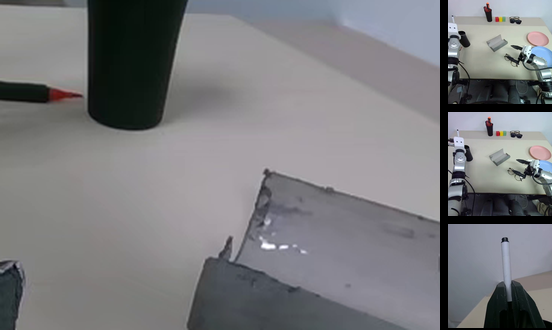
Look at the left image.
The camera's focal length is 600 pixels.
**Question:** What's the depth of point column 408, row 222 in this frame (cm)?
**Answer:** Approx. 31cm.

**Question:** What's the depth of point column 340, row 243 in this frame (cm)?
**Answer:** Approx. 32cm.

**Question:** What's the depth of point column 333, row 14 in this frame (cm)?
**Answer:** Approx. 98cm.

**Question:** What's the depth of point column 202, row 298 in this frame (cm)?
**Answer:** Approx. 25cm.

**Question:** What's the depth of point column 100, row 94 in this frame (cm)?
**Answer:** Approx. 45cm.

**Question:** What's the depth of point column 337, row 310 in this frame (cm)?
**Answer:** Approx. 24cm.

